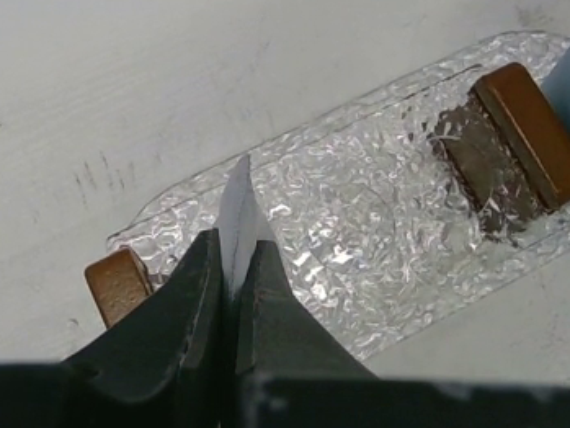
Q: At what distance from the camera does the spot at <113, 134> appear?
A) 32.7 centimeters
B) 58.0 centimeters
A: A
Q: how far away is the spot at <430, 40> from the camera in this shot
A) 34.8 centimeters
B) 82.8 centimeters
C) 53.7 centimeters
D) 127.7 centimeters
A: A
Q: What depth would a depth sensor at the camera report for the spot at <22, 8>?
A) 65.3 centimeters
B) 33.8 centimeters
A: B
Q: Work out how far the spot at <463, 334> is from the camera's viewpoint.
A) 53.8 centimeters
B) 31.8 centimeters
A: B
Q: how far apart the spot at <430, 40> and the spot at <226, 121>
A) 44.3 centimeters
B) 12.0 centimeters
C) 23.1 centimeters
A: B
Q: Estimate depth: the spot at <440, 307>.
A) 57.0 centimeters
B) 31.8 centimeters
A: B
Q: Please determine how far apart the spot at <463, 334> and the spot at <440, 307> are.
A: 1.7 centimeters
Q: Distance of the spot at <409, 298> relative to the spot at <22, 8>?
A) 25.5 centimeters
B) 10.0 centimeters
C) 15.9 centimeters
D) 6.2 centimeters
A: A
